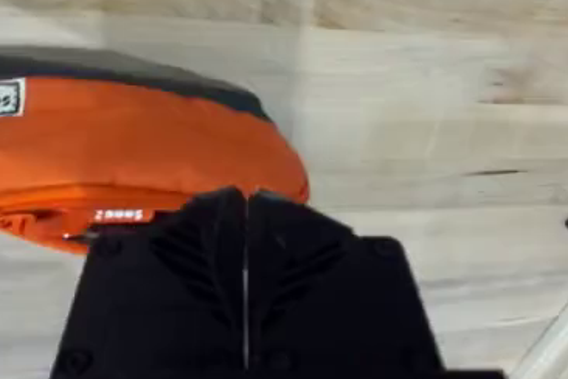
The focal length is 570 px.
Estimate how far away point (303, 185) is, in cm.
30.2
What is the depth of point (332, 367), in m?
0.11
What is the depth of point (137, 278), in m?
0.13
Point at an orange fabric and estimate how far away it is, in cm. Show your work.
Pixel: (114, 146)
Opposite edges: (68, 79), (68, 249)
Apparent size = 249 − 79 = 170 px
True size ≈ 8.1 cm
Depth = focal length × true size ÷ apparent size = 570 × 8.1 ÷ 170 = 27.2 cm
